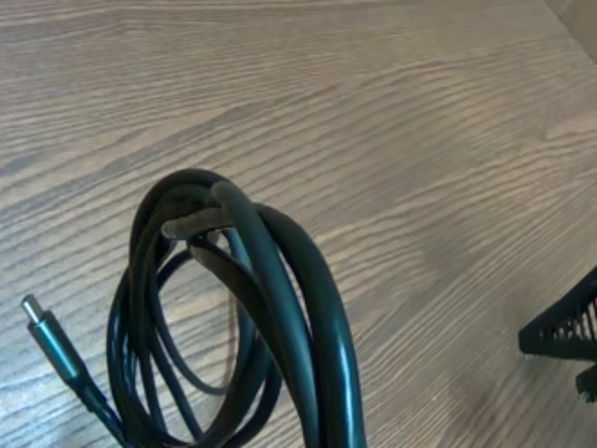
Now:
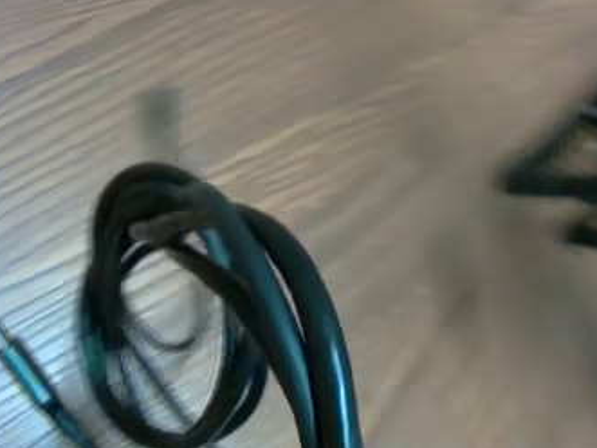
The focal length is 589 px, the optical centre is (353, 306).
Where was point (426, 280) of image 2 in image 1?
[439, 389]
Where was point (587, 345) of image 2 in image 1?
out of view
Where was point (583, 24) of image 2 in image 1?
[596, 148]
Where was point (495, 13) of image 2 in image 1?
[515, 135]
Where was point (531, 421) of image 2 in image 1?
out of view
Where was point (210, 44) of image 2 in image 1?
[254, 154]
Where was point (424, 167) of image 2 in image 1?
[443, 278]
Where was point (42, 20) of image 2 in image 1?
[107, 127]
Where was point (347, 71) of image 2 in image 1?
[377, 184]
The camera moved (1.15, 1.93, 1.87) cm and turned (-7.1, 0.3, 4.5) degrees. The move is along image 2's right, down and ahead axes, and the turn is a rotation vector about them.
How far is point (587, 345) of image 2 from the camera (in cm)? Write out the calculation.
Same point in image 1: out of view, so can't triangulate
Depth ≈ 45.2 cm
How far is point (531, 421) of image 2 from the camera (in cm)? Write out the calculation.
Same point in image 1: out of view, so can't triangulate
Depth ≈ 39.7 cm
